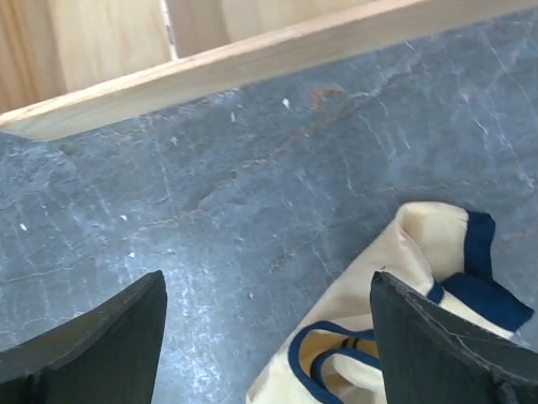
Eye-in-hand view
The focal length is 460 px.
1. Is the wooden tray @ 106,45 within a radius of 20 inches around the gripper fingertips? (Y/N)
Y
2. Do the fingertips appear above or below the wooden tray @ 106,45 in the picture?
below
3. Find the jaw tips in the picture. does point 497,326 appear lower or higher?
lower
